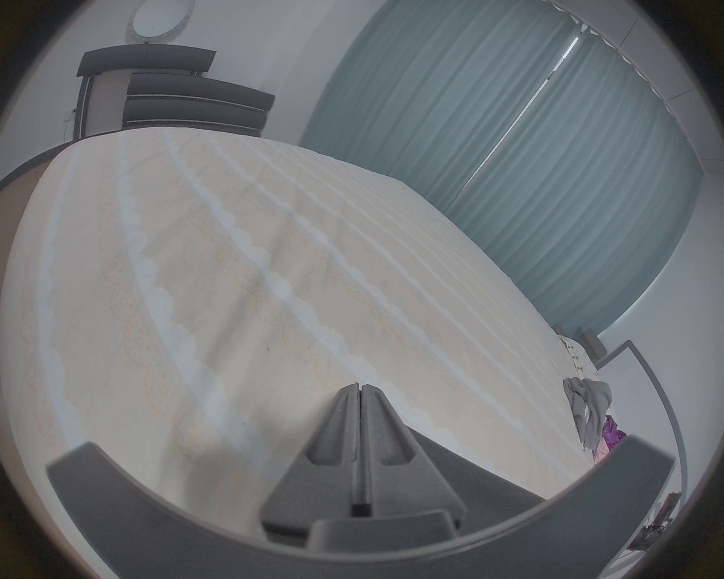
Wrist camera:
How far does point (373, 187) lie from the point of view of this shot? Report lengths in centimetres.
Roughly 55.2 centimetres.
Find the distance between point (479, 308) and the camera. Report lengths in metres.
0.323 metres, roughly.
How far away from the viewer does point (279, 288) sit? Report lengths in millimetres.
Maybe 134 millimetres.
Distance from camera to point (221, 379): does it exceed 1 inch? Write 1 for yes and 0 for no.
1
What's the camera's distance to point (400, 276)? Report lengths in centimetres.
Point (400, 276) sits about 23.9 centimetres away.
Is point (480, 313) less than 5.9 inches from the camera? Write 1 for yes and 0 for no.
0
